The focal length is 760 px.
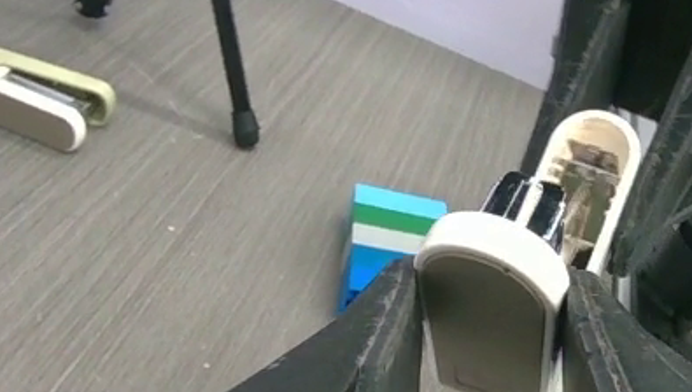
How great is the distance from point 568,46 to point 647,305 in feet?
1.255

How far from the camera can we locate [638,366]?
85 mm

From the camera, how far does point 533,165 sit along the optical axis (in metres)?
0.189

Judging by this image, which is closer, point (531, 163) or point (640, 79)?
point (531, 163)

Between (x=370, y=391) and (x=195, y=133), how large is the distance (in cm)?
49.4

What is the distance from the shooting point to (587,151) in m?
0.180

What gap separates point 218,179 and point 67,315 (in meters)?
0.143

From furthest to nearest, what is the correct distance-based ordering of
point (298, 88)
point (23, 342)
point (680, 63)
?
1. point (298, 88)
2. point (23, 342)
3. point (680, 63)

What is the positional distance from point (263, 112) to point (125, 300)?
21.0 cm

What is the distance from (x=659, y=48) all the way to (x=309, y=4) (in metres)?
0.574

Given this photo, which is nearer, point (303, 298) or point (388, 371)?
point (388, 371)

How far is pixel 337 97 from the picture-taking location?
64.9 centimetres

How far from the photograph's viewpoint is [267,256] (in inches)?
19.41

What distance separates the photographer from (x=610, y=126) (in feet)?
0.587

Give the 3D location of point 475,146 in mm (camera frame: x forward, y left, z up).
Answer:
(649, -114, 43)

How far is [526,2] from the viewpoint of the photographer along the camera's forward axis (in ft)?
2.470

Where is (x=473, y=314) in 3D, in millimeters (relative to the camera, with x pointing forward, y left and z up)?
(131, -22, -21)

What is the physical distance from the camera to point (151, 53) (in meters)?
0.629

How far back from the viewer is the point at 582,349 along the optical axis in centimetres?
9.7

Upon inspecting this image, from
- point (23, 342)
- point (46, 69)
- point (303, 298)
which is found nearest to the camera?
point (23, 342)

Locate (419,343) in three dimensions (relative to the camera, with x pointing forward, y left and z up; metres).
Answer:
(0.100, -0.010, -0.019)

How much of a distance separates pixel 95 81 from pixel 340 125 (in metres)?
0.180
